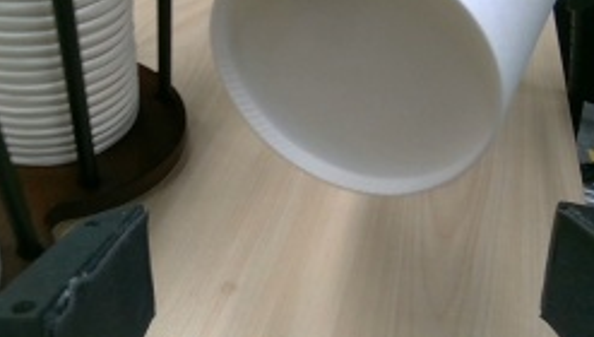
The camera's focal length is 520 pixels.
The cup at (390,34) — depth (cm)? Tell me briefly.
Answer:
The cup at (390,34) appears at a camera distance of 8.7 centimeters.
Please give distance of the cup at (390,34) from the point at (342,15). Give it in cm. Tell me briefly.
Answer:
Taking depth into account, the cup at (390,34) and the point at (342,15) are 0.9 centimeters apart.
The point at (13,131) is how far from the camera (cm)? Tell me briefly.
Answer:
The point at (13,131) has a depth from the camera of 19.7 centimeters.
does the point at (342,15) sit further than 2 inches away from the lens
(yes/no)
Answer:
Yes
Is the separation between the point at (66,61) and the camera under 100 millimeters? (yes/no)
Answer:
No
